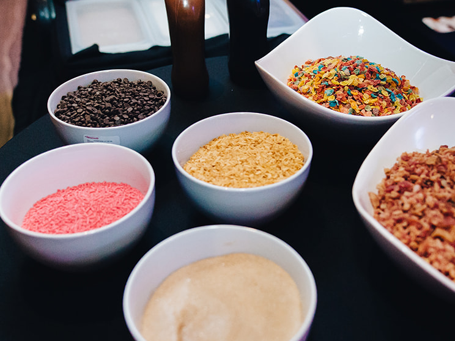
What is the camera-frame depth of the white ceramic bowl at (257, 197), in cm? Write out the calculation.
Edge pixels: (172, 156), (312, 156)
Real size across the view ≈ 21.6 cm
Size in pixels = 312 − 172 = 140 px
Focal length ≈ 520 px
Depth = focal length × real size ÷ size in pixels = 520 × 21.6 ÷ 140 = 80.2 cm
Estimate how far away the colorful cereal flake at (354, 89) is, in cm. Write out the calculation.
Edge pixels: (292, 69), (421, 101)
Real size across the view ≈ 27.4 cm
Size in pixels = √((421 − 292)² + (101 − 69)²) = 133 px
Depth = focal length × real size ÷ size in pixels = 520 × 27.4 ÷ 133 = 107.1 cm
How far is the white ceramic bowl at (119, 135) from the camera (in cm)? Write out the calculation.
Edge pixels: (47, 100), (169, 114)
Real size across the view ≈ 22.4 cm
Size in pixels = √((169 − 47)² + (114 − 100)²) = 123 px
Depth = focal length × real size ÷ size in pixels = 520 × 22.4 ÷ 123 = 94.7 cm
